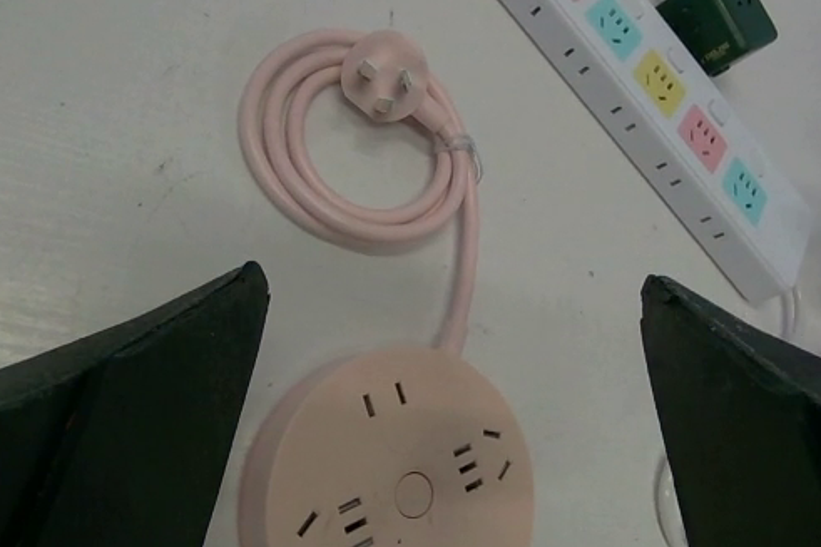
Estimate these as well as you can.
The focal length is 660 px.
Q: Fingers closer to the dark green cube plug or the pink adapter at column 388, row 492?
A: the pink adapter
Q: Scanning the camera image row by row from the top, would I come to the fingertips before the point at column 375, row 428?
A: yes
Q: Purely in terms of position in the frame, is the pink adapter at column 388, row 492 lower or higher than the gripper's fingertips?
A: lower
